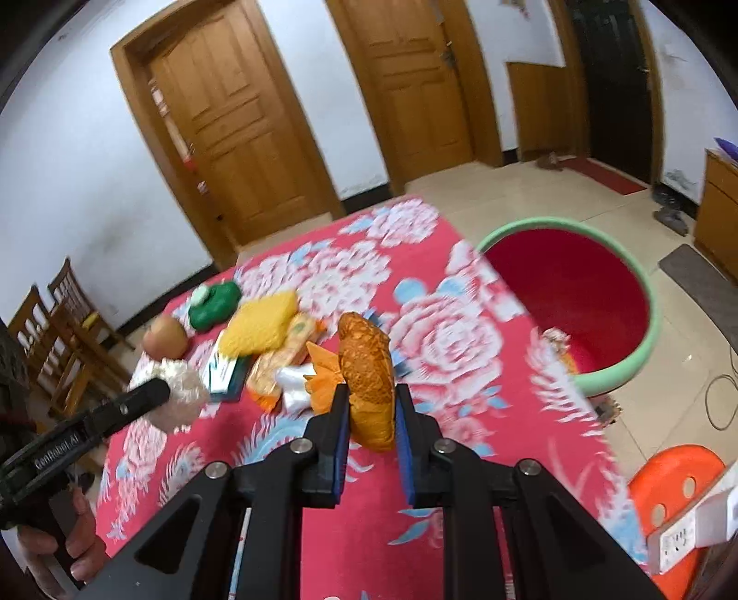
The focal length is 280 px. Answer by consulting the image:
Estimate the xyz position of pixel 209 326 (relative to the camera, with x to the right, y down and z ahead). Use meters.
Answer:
(-0.225, 0.007, 0.351)

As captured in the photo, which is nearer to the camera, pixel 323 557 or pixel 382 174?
pixel 323 557

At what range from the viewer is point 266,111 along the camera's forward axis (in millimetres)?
1401

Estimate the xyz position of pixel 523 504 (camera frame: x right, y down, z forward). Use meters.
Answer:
(0.037, 0.045, 0.051)

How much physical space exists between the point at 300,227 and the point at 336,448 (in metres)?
2.07

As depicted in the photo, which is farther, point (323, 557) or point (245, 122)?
point (245, 122)

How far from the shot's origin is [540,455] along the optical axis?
141 mm

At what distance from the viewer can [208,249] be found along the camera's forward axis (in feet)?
5.57

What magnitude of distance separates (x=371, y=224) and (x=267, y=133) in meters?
1.71

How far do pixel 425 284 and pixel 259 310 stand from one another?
0.572 ft

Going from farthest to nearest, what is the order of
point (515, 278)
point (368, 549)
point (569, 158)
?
point (569, 158), point (515, 278), point (368, 549)

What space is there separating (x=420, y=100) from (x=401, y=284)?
2.09 m

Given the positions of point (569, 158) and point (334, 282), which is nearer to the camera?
point (334, 282)

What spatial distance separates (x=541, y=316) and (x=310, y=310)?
1.224ft

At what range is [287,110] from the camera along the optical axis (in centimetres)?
131.3

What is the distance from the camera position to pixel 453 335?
23.0 centimetres

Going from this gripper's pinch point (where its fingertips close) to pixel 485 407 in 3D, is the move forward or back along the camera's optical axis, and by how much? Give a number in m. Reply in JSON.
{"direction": "forward", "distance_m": 0.050}

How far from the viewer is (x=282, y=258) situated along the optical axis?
431 millimetres

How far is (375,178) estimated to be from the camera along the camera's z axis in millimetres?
1729

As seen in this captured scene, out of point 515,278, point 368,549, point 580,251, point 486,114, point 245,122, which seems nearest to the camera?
point 368,549

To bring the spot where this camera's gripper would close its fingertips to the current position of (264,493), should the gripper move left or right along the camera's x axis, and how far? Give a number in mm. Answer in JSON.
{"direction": "left", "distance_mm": 26}

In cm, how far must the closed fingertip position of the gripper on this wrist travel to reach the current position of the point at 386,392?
2.9

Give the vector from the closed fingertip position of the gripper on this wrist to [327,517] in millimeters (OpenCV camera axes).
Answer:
(-29, 94, 25)

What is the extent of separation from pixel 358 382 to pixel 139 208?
2.11m

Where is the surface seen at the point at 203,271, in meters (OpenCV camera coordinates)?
(-1.209, -0.359, 1.786)

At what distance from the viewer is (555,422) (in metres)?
0.15

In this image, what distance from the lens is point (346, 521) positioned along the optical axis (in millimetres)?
150
